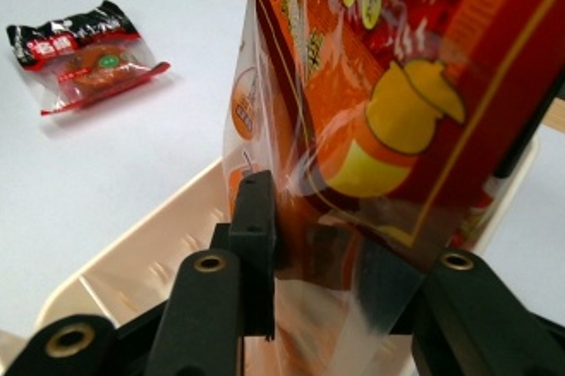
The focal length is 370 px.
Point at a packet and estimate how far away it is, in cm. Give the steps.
Location: (85, 54)
Edges: (29, 71), (139, 34)
Size in pixels = sqrt((139 - 29)**2 + (71 - 34)**2) = 116 px
True size ~ 11.1 cm
Distance from the camera = focal length * true size / size in pixels = 370 * 11.1 / 116 = 35.4 cm
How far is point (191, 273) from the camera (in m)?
0.069
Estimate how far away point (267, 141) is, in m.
0.105
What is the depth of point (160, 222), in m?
0.208
